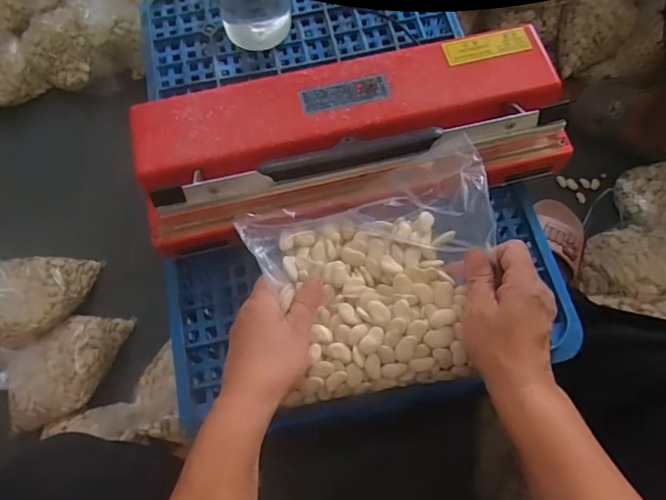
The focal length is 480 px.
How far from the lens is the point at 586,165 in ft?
2.847

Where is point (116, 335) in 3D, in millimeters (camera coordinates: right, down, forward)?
(-342, 135, 759)

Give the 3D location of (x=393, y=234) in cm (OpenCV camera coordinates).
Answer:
(5.4, -1.4, 43.4)

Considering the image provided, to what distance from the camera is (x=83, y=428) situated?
67.1 centimetres

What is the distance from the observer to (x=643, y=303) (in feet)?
2.256

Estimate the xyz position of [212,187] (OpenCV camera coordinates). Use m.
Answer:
(-0.109, -0.057, 0.438)

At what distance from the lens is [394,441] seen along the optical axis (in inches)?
28.14

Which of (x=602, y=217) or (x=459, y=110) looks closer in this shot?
(x=459, y=110)

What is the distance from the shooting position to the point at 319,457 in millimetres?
711

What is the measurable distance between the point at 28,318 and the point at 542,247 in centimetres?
71.6

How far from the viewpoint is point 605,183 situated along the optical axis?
856mm

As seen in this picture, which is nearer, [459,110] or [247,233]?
[247,233]

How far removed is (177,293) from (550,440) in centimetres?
36.5

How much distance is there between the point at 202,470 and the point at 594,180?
82.5 centimetres

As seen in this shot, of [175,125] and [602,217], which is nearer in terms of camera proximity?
[175,125]

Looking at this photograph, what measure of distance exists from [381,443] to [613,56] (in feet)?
2.566

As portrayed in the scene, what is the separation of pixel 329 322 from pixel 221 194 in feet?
0.511

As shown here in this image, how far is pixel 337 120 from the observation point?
47.1cm

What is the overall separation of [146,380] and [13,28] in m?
0.746

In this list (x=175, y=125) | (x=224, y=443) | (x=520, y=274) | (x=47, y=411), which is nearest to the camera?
(x=224, y=443)

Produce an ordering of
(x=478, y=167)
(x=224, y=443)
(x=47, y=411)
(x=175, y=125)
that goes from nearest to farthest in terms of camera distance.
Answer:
(x=224, y=443) → (x=478, y=167) → (x=175, y=125) → (x=47, y=411)

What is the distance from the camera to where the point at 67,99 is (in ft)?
3.551

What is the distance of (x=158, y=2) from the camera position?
648 mm
